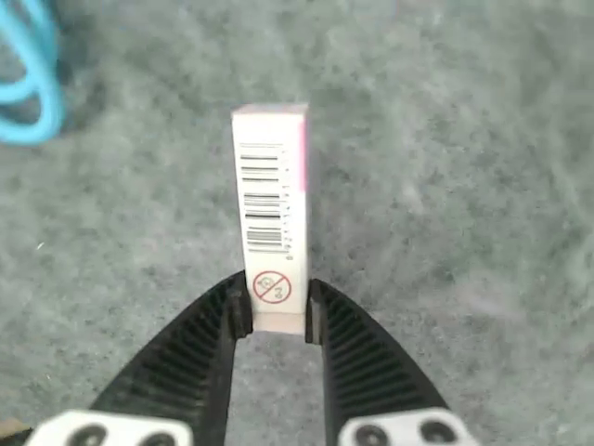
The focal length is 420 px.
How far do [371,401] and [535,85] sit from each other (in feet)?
0.379

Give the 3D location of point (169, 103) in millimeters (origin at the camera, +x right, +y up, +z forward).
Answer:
(-43, 37, 131)

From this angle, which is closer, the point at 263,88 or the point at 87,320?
the point at 263,88

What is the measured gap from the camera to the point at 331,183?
0.470 feet

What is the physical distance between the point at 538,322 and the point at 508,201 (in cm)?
5.5

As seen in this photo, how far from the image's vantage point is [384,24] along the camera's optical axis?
12.8cm

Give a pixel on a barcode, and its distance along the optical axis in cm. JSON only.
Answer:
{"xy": [271, 199], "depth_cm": 10.9}

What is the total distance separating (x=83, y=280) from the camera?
0.149 metres

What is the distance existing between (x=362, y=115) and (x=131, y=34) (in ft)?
0.243

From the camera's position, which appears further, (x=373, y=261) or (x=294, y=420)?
(x=294, y=420)

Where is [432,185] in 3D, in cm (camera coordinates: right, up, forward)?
(4.4, 1.3, 14.6)

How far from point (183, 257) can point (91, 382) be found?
6.6 cm

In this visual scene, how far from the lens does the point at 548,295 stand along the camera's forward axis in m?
0.164

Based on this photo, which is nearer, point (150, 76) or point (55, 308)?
point (150, 76)

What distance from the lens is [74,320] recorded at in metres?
0.155

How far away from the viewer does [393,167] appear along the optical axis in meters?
0.143

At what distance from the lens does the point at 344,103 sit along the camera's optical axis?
0.135m

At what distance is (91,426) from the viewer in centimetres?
7.0
